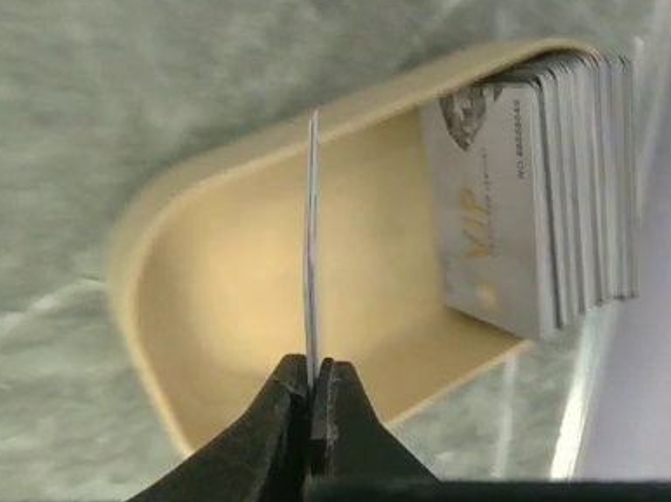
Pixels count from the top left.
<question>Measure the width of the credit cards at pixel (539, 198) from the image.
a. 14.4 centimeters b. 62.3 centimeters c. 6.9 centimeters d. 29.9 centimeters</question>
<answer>c</answer>
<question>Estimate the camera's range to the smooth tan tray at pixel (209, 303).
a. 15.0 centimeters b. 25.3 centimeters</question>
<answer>b</answer>
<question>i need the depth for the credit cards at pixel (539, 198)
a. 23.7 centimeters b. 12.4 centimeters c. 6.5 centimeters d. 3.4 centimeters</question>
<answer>a</answer>
